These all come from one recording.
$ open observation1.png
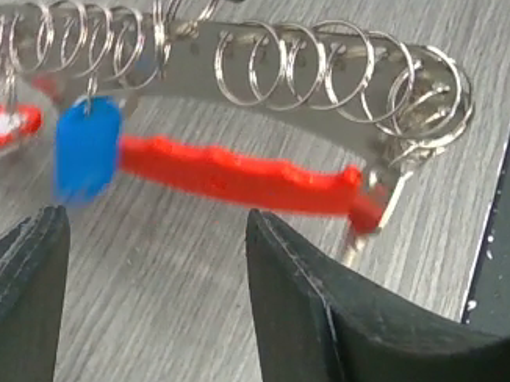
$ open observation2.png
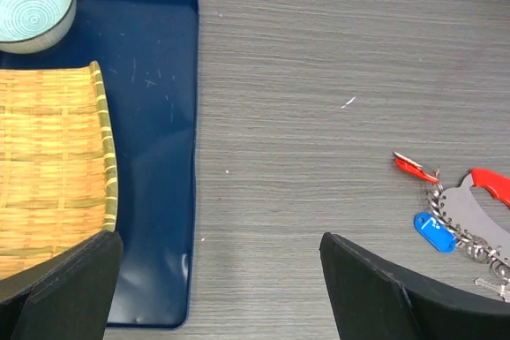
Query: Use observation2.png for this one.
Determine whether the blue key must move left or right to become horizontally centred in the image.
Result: Left.
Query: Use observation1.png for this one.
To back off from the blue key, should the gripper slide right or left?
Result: Right.
